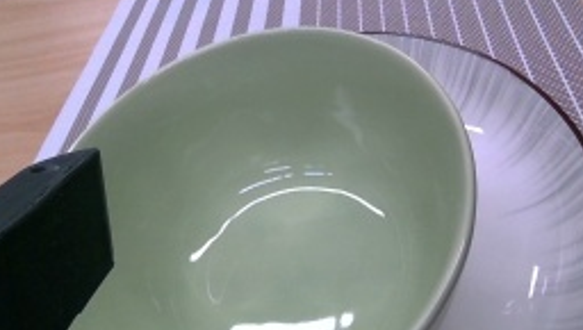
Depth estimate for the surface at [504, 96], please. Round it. Roughly 0.18 meters
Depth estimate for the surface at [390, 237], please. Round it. Roughly 0.17 meters
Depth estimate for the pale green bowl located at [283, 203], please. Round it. Roughly 0.19 meters
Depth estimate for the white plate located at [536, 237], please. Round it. Roughly 0.16 meters
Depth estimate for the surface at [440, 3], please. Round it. Roughly 0.27 meters
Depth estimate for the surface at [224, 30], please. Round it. Roughly 0.31 meters
